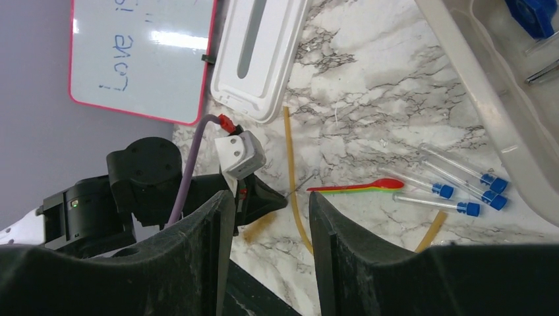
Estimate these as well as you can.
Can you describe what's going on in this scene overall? A marble-patterned surface is seen from above, with small clear tubes, a few thin sticks and a red and green item scattered across it. A pale bin stands on the right, a white tray or board with a dark handle hole lies near the top, and a black and white robotic device reaches in from the left. Dark gripper fingers show at the bottom edge.
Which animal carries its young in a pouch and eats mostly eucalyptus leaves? The koala carries its young in a pouch and eats mostly eucalyptus leaves.
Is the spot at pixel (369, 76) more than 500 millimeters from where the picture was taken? No
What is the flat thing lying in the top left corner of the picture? It looks like a white board with a red edge and some handwriting on it.
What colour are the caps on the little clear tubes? The caps on the tubes are blue.
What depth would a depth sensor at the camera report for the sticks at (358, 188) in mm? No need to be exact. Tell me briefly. Close to 362 millimeters.
